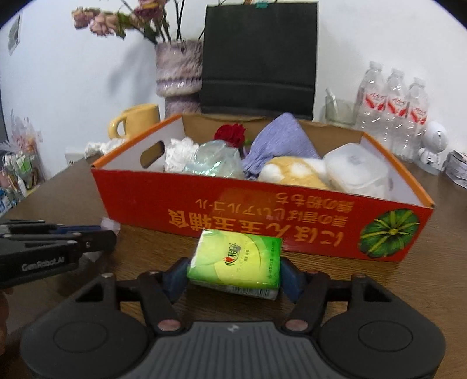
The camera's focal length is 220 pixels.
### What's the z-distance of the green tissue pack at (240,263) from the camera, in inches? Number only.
5.2

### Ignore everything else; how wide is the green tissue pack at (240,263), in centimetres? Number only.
5.5

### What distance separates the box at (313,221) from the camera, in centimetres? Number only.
16.2

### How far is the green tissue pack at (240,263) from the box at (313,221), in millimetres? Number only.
70

